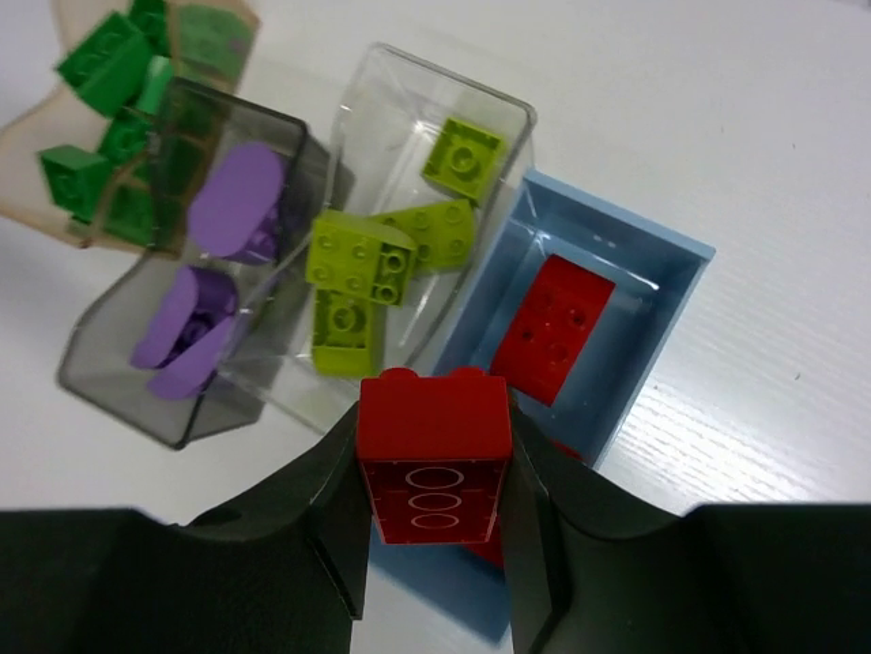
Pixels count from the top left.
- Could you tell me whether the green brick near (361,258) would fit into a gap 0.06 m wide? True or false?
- True.
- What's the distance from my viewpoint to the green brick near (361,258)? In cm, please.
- It's 24.2 cm away.
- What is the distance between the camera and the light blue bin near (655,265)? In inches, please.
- 8.9 in from the camera.
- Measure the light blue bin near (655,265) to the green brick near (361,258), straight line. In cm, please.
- Estimated: 12.8 cm.
